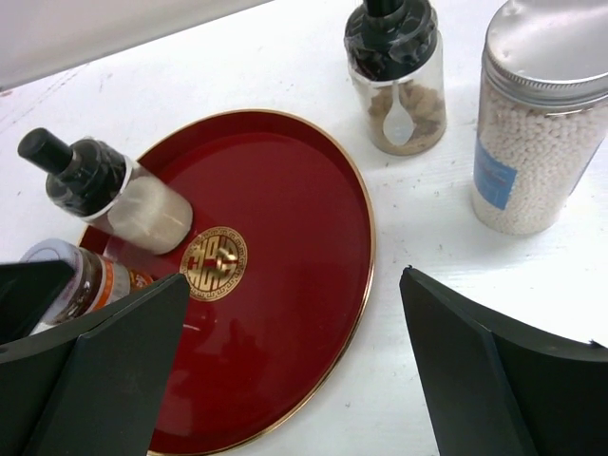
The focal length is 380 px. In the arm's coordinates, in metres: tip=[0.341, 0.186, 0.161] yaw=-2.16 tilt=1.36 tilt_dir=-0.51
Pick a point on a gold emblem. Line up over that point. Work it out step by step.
Gold emblem: pixel (214, 260)
Going straight down, the gripper lands at: (371, 342)
Gap right in the image ≈ -0.135 m
Gap up in the image ≈ 0.081 m
Image right, in the arm's axes = (cos(yaw), sin(yaw)) = (cos(-2.16), sin(-2.16)) = (-0.556, -0.831)
Image up, in the arm's axes = (-sin(yaw), cos(yaw)) = (0.831, -0.556)
Move = gap right × image right + gap up × image up = -0.135 × (-0.556, -0.831) + 0.081 × (0.831, -0.556) = (0.142, 0.067) m
New position = tip + move = (0.341, 0.186) + (0.142, 0.067) = (0.483, 0.253) m
Distance to move = √(0.142² + 0.067²) = 0.157 m
Lined up before moving (within 0.02 m)? 0.157 ≥ 0.02, so no
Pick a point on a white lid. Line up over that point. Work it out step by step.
White lid: pixel (51, 249)
Going straight down, the gripper lands at: (371, 342)
Gap right in the image ≈ -0.209 m
Gap up in the image ≈ 0.064 m
Image right, in the arm's axes = (cos(yaw), sin(yaw)) = (cos(-2.16), sin(-2.16)) = (-0.556, -0.831)
Image up, in the arm's axes = (-sin(yaw), cos(yaw)) = (0.831, -0.556)
Move = gap right × image right + gap up × image up = -0.209 × (-0.556, -0.831) + 0.064 × (0.831, -0.556) = (0.169, 0.138) m
New position = tip + move = (0.341, 0.186) + (0.169, 0.138) = (0.510, 0.324) m
Distance to move = √(0.169² + 0.138²) = 0.218 m
Lined up before moving (within 0.02 m)? 0.218 ≥ 0.02, so no
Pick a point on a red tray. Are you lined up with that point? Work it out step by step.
Red tray: pixel (275, 192)
Going straight down, the gripper lands at: (371, 342)
Gap right in the image ≈ -0.073 m
Gap up in the image ≈ 0.138 m
Image right, in the arm's axes = (cos(yaw), sin(yaw)) = (cos(-2.16), sin(-2.16)) = (-0.556, -0.831)
Image up, in the arm's axes = (-sin(yaw), cos(yaw)) = (0.831, -0.556)
Move = gap right × image right + gap up × image up = -0.073 × (-0.556, -0.831) + 0.138 × (0.831, -0.556) = (0.155, -0.016) m
New position = tip + move = (0.341, 0.186) + (0.155, -0.016) = (0.496, 0.170) m
Distance to move = √(0.155² + (-0.016)²) = 0.156 m
Lined up (within 0.02 m)? 0.156 ≥ 0.02, so no
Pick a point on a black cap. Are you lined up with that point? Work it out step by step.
Black cap: pixel (41, 147)
Going straight down, the gripper lands at: (371, 342)
Gap right in the image ≈ -0.178 m
Gap up in the image ≈ 0.113 m
Image right, in the arm's axes = (cos(yaw), sin(yaw)) = (cos(-2.16), sin(-2.16)) = (-0.556, -0.831)
Image up, in the arm's axes = (-sin(yaw), cos(yaw)) = (0.831, -0.556)
Move = gap right × image right + gap up × image up = -0.178 × (-0.556, -0.831) + 0.113 × (0.831, -0.556) = (0.193, 0.085) m
New position = tip + move = (0.341, 0.186) + (0.193, 0.085) = (0.534, 0.271) m
Distance to move = √(0.193² + 0.085²) = 0.211 m
Lined up (within 0.02 m)? 0.211 ≥ 0.02, so no
